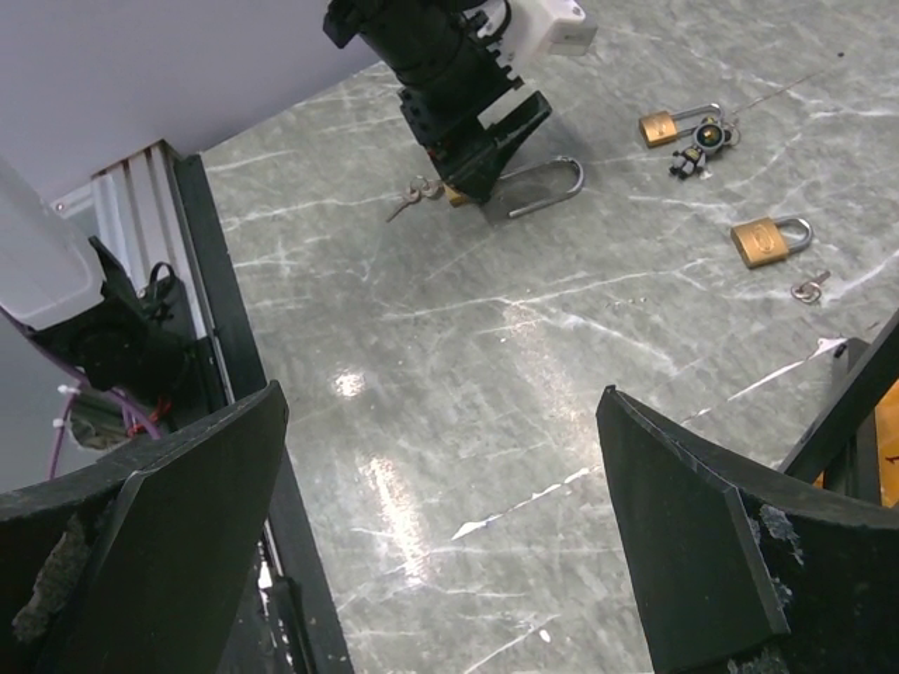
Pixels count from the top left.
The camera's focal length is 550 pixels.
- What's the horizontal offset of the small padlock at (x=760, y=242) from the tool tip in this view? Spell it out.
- Right: twenty-four centimetres.
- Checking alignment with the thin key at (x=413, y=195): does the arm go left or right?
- Left.
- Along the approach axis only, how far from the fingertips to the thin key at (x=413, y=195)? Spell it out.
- Thirty-seven centimetres.
